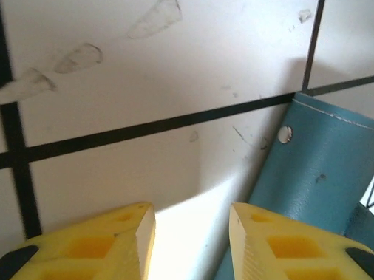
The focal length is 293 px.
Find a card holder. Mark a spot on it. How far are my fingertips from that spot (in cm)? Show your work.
Where the fingertips would meet: pixel (190, 215), depth ≈ 9.4 cm
Card holder: pixel (329, 168), depth ≈ 9.6 cm
Ahead = object depth - fingertip depth = 9.6 - 9.4 = 0.2 cm
Right of the fingertips ≈ 4.6 cm
Down from the fingertips ≈ -1.5 cm
Straight-line distance = √(ahead² + right² + down²) = √(0.2² + 4.6² + (-1.5)²) = 4.8 cm
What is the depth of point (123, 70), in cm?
7.2
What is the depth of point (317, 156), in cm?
9.6
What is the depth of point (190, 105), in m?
0.087
